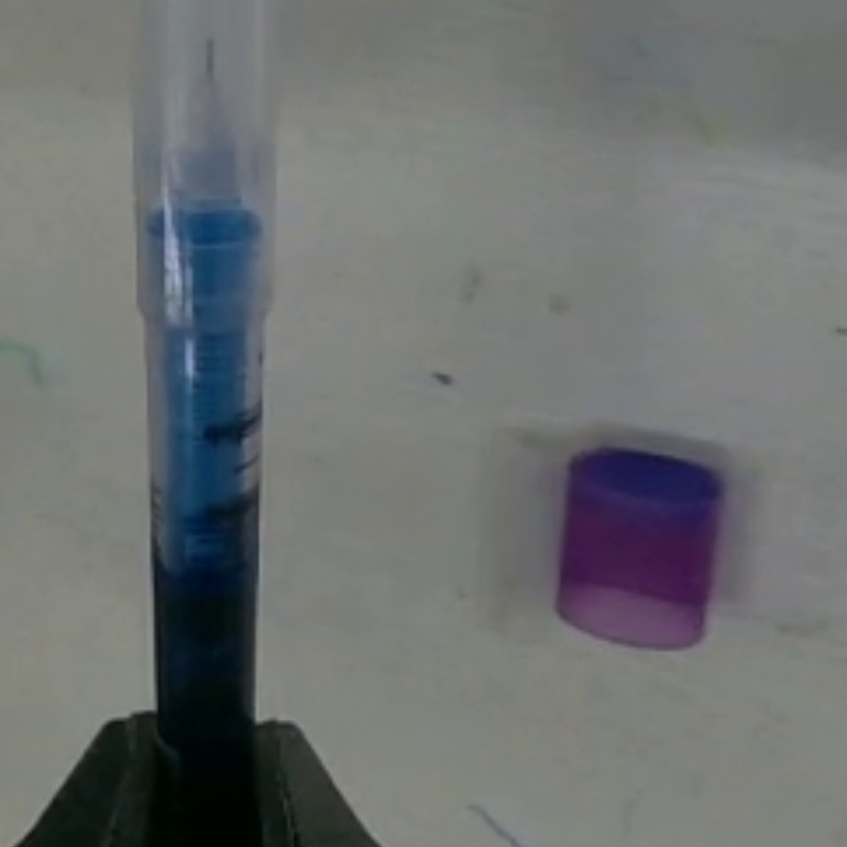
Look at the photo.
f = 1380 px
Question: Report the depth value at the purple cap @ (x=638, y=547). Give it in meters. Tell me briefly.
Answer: From where the picture was taken, the purple cap @ (x=638, y=547) is about 0.233 m away.

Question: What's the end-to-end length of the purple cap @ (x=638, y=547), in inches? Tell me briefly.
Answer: End to end, the purple cap @ (x=638, y=547) spans about 1.4 in.

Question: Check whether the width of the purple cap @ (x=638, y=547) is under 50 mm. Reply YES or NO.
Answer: YES

